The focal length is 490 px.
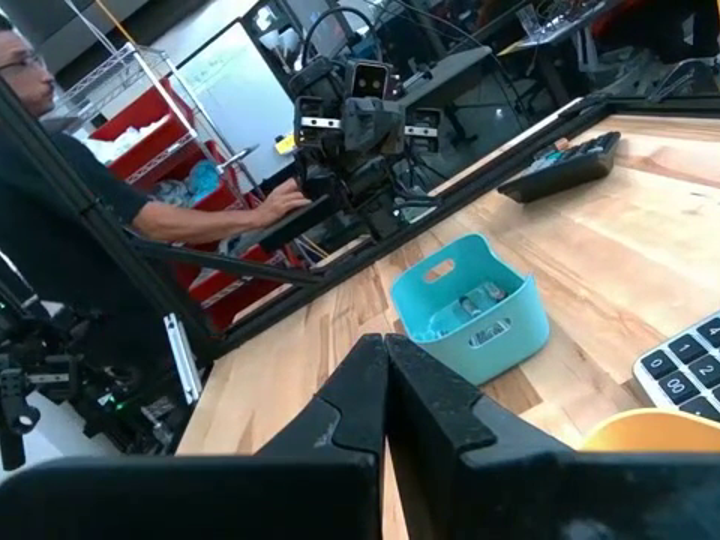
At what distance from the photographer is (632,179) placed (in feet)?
1.698

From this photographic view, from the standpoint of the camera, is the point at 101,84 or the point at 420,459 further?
the point at 101,84

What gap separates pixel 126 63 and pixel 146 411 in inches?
93.19

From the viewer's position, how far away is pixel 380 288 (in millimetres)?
658

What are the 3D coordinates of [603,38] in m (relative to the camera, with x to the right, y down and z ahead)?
(1.371, -1.308, 2.786)

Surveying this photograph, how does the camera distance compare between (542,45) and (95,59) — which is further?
(95,59)

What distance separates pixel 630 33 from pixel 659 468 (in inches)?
132.32

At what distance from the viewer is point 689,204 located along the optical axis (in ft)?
1.385

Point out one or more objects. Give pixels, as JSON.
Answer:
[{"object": "person", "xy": [50, 195]}]

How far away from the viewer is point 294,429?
0.210ft

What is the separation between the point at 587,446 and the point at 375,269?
540 millimetres

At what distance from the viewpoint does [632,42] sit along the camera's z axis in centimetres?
276.3

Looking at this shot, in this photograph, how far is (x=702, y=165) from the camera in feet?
1.516

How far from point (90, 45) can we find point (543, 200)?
297.1 centimetres

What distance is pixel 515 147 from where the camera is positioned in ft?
2.548

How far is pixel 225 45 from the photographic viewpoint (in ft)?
8.663

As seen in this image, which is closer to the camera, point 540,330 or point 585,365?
point 585,365

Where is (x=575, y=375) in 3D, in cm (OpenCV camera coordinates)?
(14.4, 7.1, 33.2)
